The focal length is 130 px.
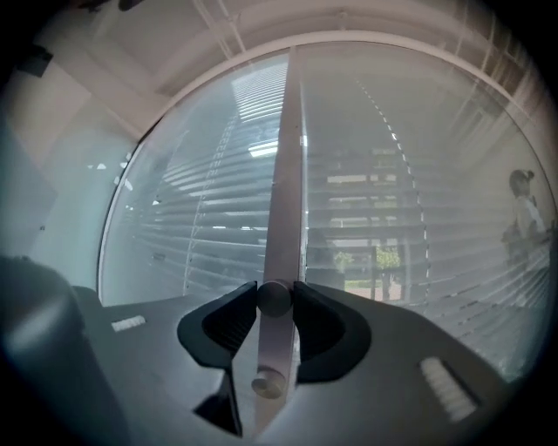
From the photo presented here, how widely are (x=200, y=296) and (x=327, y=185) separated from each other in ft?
0.778

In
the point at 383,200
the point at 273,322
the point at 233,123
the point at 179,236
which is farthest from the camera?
the point at 233,123

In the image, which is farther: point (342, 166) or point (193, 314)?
point (342, 166)

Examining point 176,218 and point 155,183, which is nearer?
point 176,218

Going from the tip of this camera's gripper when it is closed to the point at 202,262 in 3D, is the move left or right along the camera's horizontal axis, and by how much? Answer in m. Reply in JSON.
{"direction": "left", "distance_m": 0.105}

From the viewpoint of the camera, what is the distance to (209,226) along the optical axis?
0.649ft

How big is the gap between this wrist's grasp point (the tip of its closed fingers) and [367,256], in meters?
0.111

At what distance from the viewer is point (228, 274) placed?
0.165 m

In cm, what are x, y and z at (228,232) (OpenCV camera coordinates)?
(-6.9, 2.0, 18.5)

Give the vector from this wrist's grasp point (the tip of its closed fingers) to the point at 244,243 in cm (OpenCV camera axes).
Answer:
(-3.6, -1.9, 6.6)

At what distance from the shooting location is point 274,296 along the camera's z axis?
9.9 cm

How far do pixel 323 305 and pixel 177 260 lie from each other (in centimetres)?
24.0

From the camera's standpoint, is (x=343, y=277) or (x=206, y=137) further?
(x=206, y=137)

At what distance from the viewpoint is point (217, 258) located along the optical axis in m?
0.177

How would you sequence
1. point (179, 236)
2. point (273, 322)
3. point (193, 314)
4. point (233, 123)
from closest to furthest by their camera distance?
point (193, 314)
point (273, 322)
point (179, 236)
point (233, 123)

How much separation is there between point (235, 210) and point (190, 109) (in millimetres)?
694

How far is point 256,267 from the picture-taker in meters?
0.157

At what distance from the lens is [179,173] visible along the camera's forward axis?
0.906 feet

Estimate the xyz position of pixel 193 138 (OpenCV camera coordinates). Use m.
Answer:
(-0.242, -0.235, 0.317)

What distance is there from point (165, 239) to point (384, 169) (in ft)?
1.303

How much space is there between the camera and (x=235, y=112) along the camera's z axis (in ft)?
0.969

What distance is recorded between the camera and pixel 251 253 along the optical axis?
0.542 feet

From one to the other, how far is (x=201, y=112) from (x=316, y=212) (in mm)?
559

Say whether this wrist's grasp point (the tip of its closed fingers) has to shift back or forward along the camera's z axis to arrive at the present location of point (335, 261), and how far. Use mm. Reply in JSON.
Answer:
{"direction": "forward", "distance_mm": 31}

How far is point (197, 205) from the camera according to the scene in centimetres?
21.9

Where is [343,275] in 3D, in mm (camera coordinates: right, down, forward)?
(73, 64, 130)

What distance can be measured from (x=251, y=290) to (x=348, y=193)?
0.151 meters
